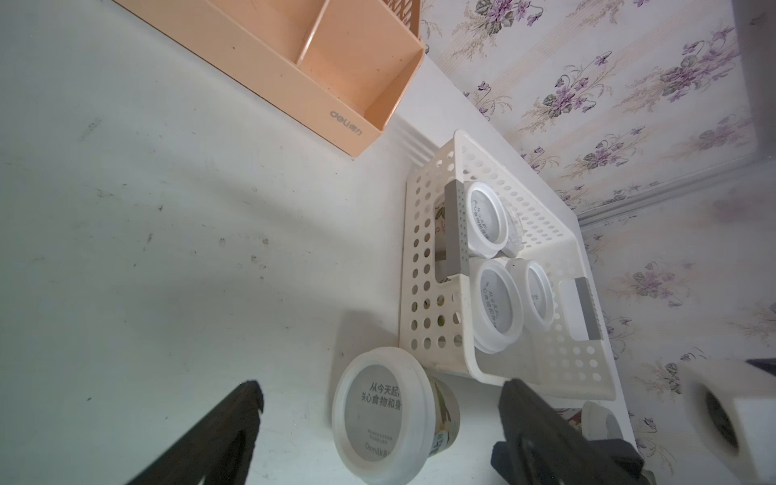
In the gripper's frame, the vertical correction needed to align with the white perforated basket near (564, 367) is 219 millimetres down.
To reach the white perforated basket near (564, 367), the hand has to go right.
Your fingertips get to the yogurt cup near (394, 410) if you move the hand 6 millimetres to the right, 62 millimetres down and 34 millimetres forward.
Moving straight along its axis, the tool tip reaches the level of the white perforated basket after 188 millimetres.
